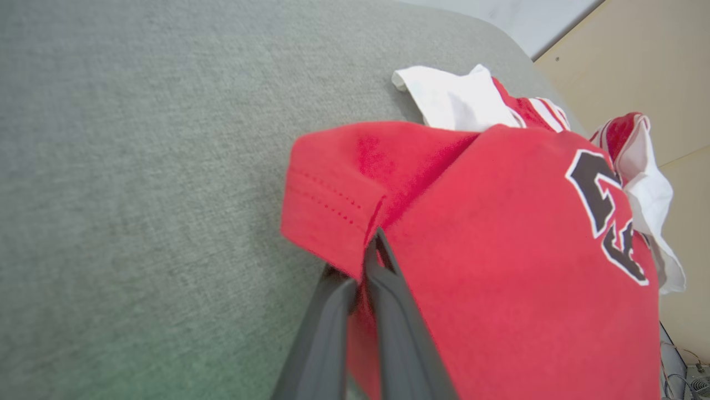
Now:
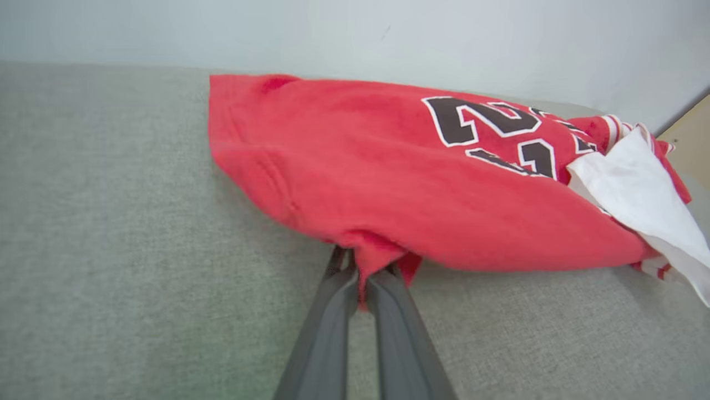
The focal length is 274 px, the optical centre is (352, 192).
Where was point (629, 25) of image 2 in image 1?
out of view
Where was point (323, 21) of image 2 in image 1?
out of view
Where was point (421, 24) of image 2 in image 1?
out of view
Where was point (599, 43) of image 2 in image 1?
out of view
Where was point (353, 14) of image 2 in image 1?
out of view
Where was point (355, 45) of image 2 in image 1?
out of view
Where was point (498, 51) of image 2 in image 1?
out of view
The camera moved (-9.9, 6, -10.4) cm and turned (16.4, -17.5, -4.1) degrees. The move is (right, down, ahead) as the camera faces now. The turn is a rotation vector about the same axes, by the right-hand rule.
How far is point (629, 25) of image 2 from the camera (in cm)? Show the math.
Match in image 1: out of view, so can't triangulate
Depth ≈ 57.6 cm
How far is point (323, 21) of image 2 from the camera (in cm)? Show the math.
Match in image 1: out of view, so can't triangulate
Depth ≈ 40.6 cm
